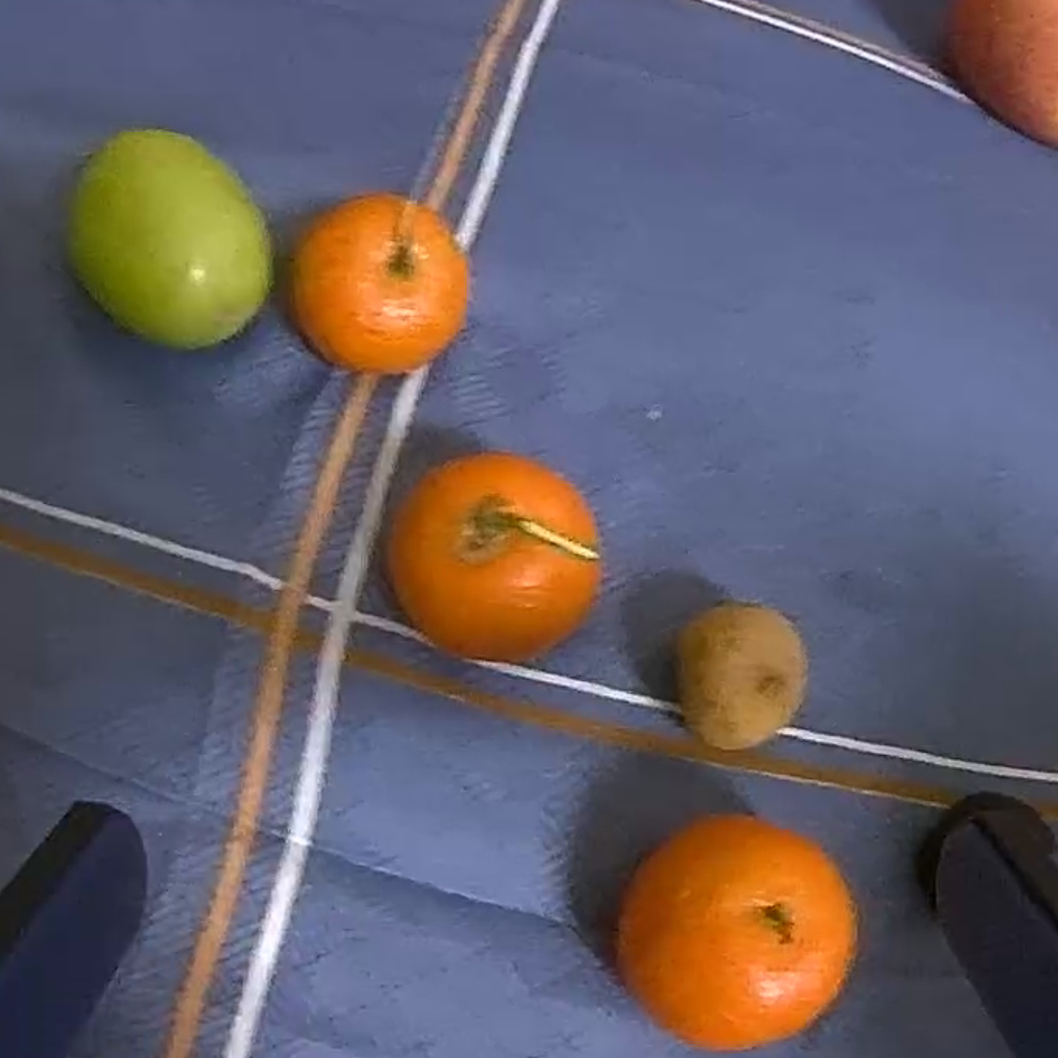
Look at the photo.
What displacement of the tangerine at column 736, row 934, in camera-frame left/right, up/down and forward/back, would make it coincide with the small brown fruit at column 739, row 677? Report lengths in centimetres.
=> 0.5 right, 3.6 up, 2.9 forward
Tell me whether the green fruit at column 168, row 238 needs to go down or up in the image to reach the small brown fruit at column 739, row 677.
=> down
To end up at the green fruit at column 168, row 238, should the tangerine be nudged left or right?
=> left
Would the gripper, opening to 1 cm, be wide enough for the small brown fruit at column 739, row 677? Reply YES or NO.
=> NO
